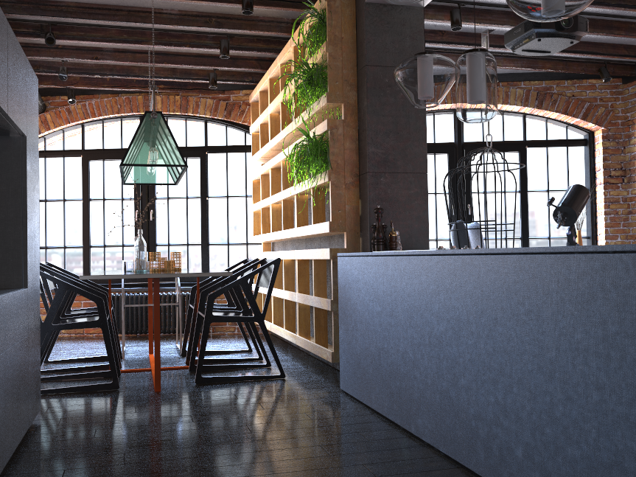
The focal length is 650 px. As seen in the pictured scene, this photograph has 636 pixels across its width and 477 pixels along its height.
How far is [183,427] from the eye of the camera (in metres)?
3.17

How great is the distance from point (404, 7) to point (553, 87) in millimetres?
3421

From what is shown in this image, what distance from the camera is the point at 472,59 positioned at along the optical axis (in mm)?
3080

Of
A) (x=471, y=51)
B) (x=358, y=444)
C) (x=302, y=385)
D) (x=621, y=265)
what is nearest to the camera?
(x=621, y=265)

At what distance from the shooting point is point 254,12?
5.09 meters

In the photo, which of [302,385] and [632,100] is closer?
[302,385]

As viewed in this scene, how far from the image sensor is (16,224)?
10.0 ft

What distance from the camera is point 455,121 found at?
7.29 m

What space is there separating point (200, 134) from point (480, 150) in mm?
40102

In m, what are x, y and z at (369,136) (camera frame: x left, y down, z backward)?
(-0.32, -0.64, -4.09)

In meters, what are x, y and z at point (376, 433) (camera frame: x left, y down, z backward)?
(-0.27, 0.90, -3.04)

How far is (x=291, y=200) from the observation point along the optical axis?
5529mm

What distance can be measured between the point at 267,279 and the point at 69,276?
1.50 metres

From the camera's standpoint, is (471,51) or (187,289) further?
(187,289)

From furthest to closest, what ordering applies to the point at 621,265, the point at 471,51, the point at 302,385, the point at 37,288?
1. the point at 302,385
2. the point at 37,288
3. the point at 471,51
4. the point at 621,265

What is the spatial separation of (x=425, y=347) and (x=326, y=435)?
25.2 inches

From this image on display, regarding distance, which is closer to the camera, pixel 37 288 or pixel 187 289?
pixel 37 288

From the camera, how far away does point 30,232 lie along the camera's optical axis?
3160 millimetres

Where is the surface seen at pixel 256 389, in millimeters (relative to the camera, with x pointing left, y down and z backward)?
(382, 942, -4066)

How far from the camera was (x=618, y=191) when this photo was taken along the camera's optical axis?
695 cm

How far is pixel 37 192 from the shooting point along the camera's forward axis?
11.1ft

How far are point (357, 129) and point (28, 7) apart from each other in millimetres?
2581

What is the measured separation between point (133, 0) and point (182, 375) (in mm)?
2752
